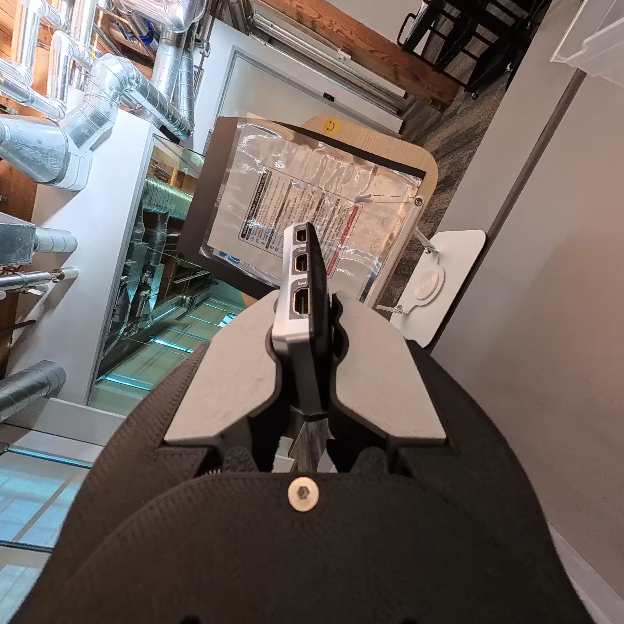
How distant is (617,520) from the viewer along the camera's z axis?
19.4cm

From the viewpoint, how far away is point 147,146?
231.4 centimetres

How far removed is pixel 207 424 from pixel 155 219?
4.750 meters

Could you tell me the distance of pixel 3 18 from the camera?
6.288 ft

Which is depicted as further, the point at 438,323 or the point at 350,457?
the point at 438,323

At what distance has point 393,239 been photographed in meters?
0.403

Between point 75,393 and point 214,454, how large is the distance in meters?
3.790

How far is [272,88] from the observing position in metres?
3.438

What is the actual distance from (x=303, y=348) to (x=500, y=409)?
0.329m

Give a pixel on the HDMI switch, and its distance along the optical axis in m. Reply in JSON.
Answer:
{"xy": [299, 324], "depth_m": 0.084}

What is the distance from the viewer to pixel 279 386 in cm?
7.6

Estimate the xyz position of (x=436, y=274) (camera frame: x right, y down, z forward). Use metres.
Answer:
(0.235, -0.071, 0.492)

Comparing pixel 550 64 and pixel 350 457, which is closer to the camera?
pixel 350 457

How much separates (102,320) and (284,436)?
249.9 cm

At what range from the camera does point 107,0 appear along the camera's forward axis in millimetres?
2344

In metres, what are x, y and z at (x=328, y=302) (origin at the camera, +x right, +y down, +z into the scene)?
(0.007, -0.004, 0.110)

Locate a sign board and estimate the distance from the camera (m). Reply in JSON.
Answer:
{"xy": [314, 209], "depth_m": 0.428}

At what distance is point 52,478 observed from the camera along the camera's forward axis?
8.085 feet

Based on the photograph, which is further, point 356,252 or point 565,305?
point 356,252
